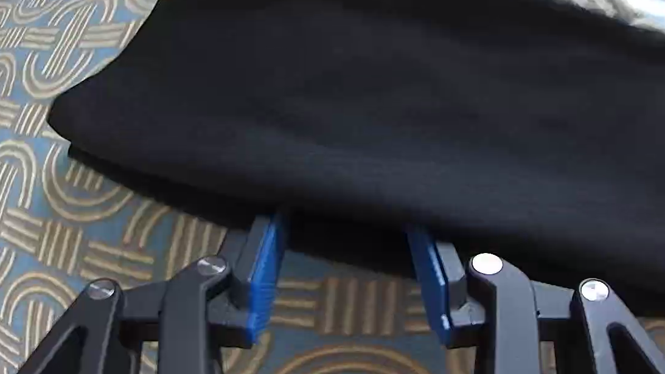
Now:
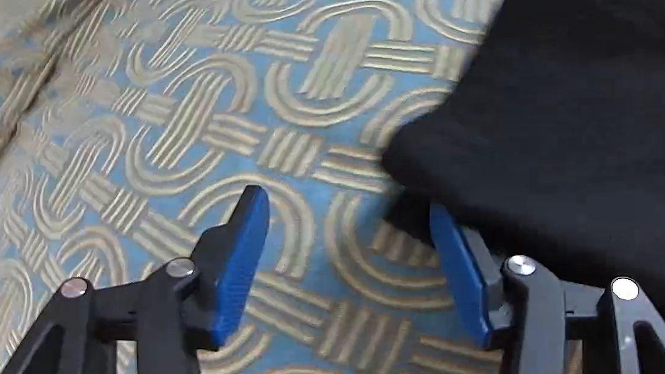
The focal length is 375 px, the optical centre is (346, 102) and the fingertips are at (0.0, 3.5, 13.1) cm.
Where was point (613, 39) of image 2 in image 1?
out of view
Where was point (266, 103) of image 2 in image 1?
[22, 86]
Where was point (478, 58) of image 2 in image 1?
[142, 28]
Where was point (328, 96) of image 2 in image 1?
[55, 74]
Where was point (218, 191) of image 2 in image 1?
out of view
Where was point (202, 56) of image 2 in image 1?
out of view
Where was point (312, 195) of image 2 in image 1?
[39, 148]
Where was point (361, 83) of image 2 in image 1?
[75, 60]
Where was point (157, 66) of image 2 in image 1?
out of view
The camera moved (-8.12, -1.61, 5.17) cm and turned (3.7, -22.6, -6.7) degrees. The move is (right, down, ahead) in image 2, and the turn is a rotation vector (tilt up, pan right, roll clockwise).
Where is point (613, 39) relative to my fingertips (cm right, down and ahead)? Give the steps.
Match in image 1: out of view, so can't triangulate
Estimated depth ≈ 13.6 cm
Right of the camera ≈ 12.1 cm
Down from the camera ≈ -2.8 cm
From the fingertips = (right, down, depth) - fingertips = (12.1, -2.8, 13.6) - (0.0, 3.5, 13.1) = (12.1, -6.3, 0.5) cm
Between the fingers? no
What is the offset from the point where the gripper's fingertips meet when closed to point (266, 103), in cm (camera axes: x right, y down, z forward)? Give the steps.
Match in image 1: (22, 86)
Lens distortion: too large to triangulate
Estimated depth ≈ 17.8 cm
Right of the camera = (x - centre x) × depth / focal length = (266 - 346) × 17.8 / 375 = -3.8 cm
Down from the camera = (y - centre y) × depth / focal length = (103 - 102) × 17.8 / 375 = 0.0 cm
From the fingertips = (right, down, depth) - fingertips = (-3.8, 0.0, 17.8) - (0.0, 3.5, 13.1) = (-3.8, -3.5, 4.7) cm
Between the fingers? no
